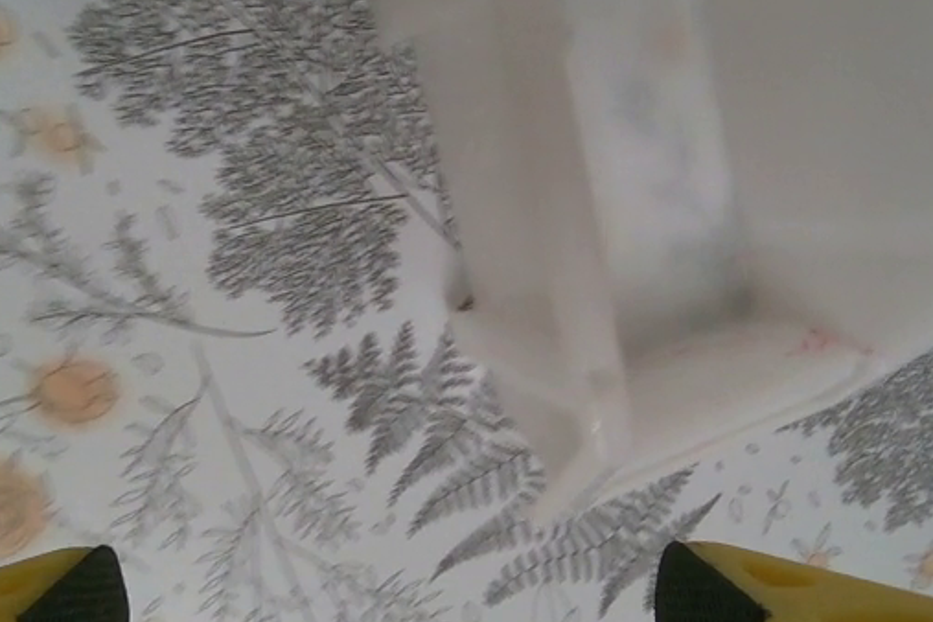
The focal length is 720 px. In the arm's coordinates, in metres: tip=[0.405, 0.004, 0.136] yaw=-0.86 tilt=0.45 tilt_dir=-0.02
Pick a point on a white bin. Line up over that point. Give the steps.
White bin: at (738, 94)
Going straight down, the gripper lands at: (259, 388)
Gap right in the picture ≈ 0.159 m
Gap up in the picture ≈ 0.088 m
Picture right, in the arm's axes = (cos(yaw), sin(yaw)) = (cos(-0.86), sin(-0.86)) = (0.652, -0.758)
Picture up, in the arm's axes = (-sin(yaw), cos(yaw)) = (0.758, 0.652)
Move = gap right * picture right + gap up * picture up = 0.159 * (0.652, -0.758) + 0.088 * (0.758, 0.652) = (0.170, -0.063) m
Target = tip + move = (0.405, 0.004) + (0.170, -0.063) = (0.575, -0.059) m
Distance to move = sqrt(0.170^2 + (-0.063)^2) = 0.181 m
Lined up before moving (within 0.02 m)? 0.181 >= 0.02, so no
